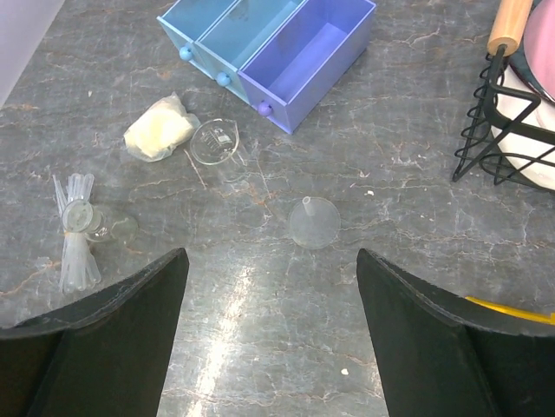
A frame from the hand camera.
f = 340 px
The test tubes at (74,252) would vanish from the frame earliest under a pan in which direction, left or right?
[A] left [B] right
B
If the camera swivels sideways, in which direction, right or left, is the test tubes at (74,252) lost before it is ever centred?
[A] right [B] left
A
